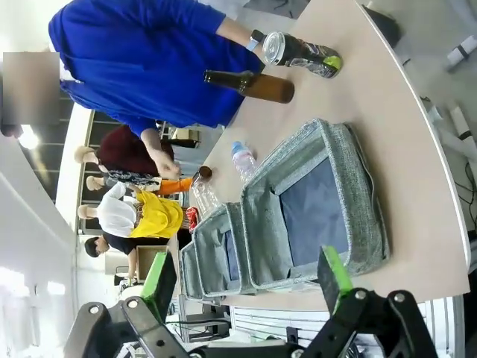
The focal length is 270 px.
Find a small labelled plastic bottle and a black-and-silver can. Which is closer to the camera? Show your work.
Small labelled plastic bottle: pixel (242, 156), depth ~ 69.2 cm
Black-and-silver can: pixel (284, 50), depth ~ 37.0 cm
Depths: 37.0 < 69.2
Closer to the camera: black-and-silver can
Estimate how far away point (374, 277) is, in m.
0.341
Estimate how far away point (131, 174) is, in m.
2.276
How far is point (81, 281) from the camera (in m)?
4.588
